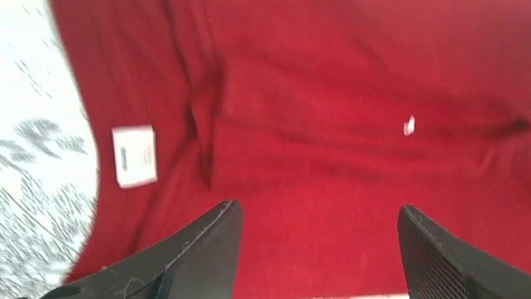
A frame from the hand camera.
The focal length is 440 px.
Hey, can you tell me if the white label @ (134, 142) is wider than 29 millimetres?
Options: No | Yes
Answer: No
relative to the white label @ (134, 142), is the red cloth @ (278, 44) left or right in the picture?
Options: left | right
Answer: right
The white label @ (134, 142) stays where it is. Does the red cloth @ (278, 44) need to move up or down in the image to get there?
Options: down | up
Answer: down
